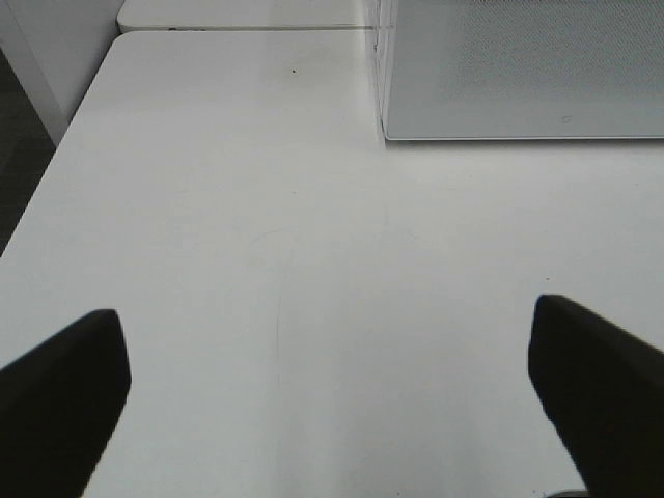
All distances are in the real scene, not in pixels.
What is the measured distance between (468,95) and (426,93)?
4.0cm

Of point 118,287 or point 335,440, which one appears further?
point 118,287

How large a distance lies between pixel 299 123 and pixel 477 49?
0.206 meters

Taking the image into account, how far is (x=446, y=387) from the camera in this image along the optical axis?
36.7 centimetres

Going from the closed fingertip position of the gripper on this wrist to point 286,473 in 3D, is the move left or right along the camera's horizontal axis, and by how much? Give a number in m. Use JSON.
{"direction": "left", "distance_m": 0.028}

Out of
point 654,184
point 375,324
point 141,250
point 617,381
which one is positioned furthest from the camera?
point 654,184

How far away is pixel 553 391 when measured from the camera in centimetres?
11.3

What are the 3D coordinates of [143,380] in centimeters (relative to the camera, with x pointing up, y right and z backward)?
(-11.1, -13.5, -37.4)

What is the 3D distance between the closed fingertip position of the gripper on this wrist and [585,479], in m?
0.057

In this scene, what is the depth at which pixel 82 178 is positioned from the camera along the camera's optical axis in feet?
1.686

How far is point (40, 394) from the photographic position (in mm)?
88

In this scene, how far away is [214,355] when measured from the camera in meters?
0.385

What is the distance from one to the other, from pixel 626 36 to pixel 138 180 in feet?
1.515

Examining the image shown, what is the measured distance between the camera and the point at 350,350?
38.7 centimetres

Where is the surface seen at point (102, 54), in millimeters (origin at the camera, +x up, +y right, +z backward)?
(225, -298, -677)

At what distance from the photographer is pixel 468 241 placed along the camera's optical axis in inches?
17.89

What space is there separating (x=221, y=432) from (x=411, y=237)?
0.224 meters

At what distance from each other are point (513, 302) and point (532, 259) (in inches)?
1.97

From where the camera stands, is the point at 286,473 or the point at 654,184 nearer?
the point at 286,473

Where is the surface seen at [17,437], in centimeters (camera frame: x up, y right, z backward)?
(-3.3, -4.9, -8.1)

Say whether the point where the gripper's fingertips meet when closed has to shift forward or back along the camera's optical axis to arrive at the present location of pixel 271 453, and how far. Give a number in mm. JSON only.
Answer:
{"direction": "forward", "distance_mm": 218}

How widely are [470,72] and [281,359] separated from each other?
0.982 feet

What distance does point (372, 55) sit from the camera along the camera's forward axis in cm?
65.7

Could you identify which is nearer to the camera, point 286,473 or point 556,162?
point 286,473

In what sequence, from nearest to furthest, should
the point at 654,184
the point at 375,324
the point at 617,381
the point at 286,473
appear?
the point at 617,381
the point at 286,473
the point at 375,324
the point at 654,184

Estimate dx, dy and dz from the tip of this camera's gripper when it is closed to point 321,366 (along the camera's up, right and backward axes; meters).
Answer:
(-0.072, -0.007, -0.258)

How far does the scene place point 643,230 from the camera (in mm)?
459
